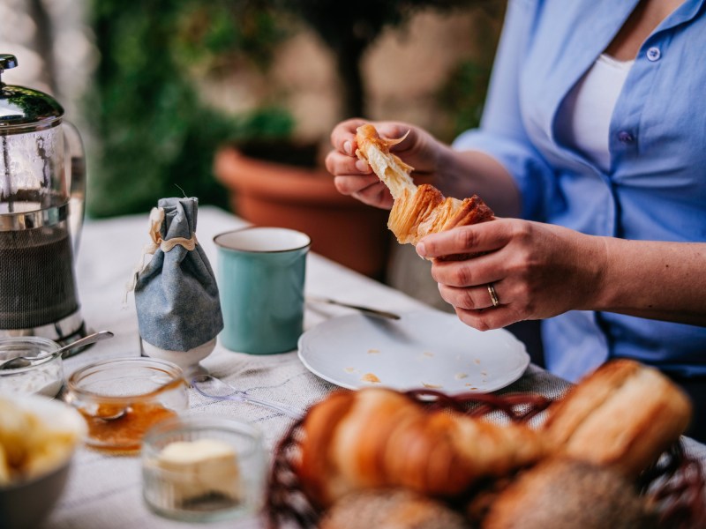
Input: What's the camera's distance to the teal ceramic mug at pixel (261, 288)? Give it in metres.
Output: about 0.891 m
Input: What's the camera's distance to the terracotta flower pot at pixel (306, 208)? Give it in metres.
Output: about 1.746 m
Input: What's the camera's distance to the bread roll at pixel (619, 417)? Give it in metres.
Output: about 0.671 m
